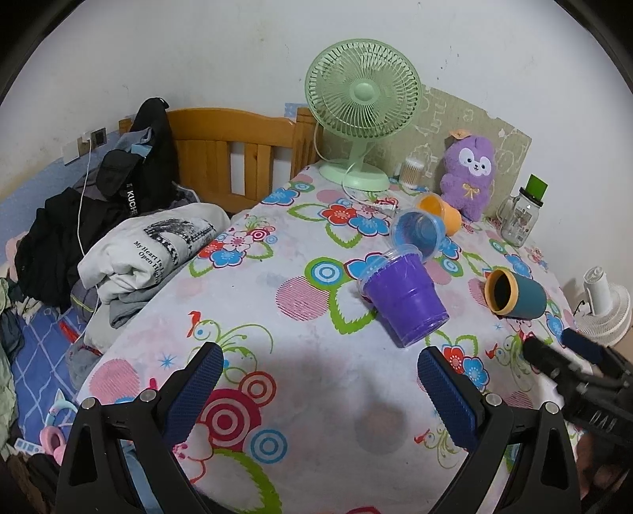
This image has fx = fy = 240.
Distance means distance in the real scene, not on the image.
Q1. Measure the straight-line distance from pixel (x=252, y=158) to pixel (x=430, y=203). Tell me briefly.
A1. Close to 0.548 meters.

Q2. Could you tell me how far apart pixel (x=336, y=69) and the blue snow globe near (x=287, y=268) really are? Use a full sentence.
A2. I'd need a view that shows the blue snow globe, and this one doesn't.

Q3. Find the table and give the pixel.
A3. (x=277, y=277)

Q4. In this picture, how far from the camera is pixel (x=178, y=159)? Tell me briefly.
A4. I'd estimate 0.734 meters.

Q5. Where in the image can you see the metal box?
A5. This image doesn't seem to have a metal box in it.

